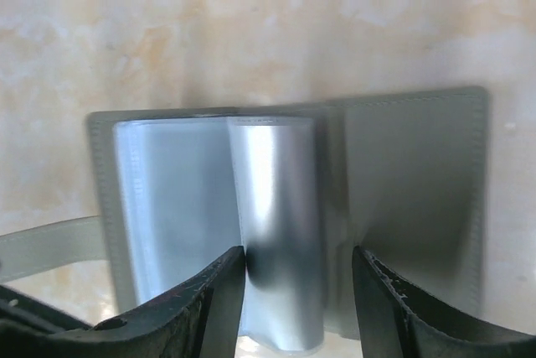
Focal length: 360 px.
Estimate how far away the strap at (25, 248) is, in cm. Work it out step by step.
True size ~ 1.8 cm
Endpoints: (21, 231), (31, 274)
Apparent size = sqrt((31 - 21)**2 + (274 - 231)**2) = 44 px
Depth = focal length * true size / apparent size = 360 * 1.8 / 44 = 14.7 cm
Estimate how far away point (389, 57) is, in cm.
13.7
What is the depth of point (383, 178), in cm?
14.4
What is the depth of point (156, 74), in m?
0.180
